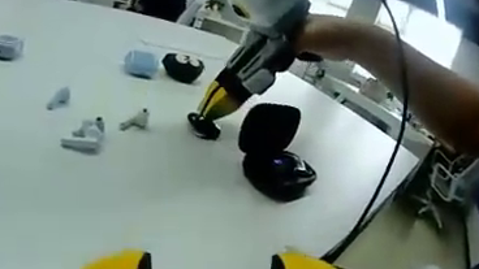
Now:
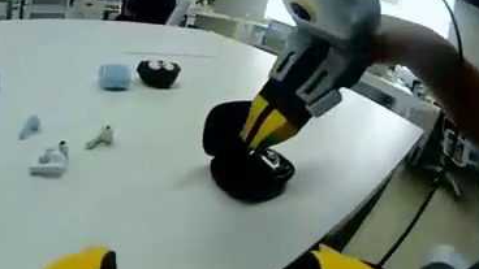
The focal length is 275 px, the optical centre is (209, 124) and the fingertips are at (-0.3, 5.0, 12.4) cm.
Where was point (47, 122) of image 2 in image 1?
[75, 97]
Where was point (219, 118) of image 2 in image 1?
[258, 116]
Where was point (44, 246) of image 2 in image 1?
[78, 228]
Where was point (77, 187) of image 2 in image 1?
[111, 167]
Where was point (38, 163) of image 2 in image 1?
[72, 136]
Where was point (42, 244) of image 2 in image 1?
[75, 226]
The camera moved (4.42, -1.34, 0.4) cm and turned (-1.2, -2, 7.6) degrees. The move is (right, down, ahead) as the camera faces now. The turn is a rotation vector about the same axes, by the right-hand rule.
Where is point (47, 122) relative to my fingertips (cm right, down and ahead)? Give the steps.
In image 1: (75, 97)
Lens distortion: too large to triangulate
Estimated depth: about 27.2 cm
Right of the camera: about -18.3 cm
Down from the camera: about -0.2 cm
Offset = (right, down, depth) - fingertips = (-18.3, -0.2, 27.2) - (-0.3, 5.0, 12.4) = (-18.0, -5.2, 14.8) cm
Between the fingers? no
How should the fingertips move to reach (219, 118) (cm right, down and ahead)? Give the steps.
In image 1: (258, 116)
Lens distortion: small
With the camera's turn undone = (258, 116) rotated by (1.2, 2, -7.6) degrees = (266, 103)
Shift in x = 266 - 219 = 47 px
Pixels from centre = 266 - 209 = 57 px
Depth = (focal length * move right - pixels from centre * move ahead) / shift = (275 * 4.42 - 57 * 0.4) / 47 = (1215.5 - 22.8) / 47 = 1192.7 / 47 = 25.4 cm
Right of the camera = (x - centre x) * depth / focal length = (219 - 209) * 25.4 / 275 = 0.9 cm
Down from the camera = (y - centre y) * depth / focal length = (118 - 124) * 25.4 / 275 = -0.6 cm
Offset = (right, down, depth) - fingertips = (0.9, -0.6, 25.4) - (-0.3, 5.0, 12.4) = (1.2, -5.6, 13.0) cm
Between the fingers? no
